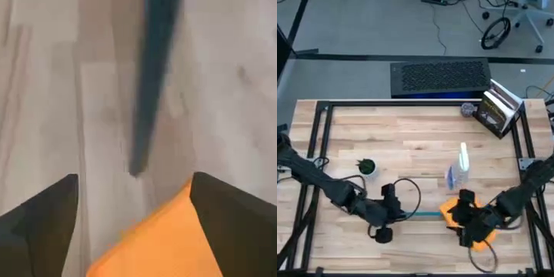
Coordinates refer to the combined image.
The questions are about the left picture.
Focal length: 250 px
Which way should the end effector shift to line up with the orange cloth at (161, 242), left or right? Right
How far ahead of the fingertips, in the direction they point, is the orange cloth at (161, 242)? 4.9cm
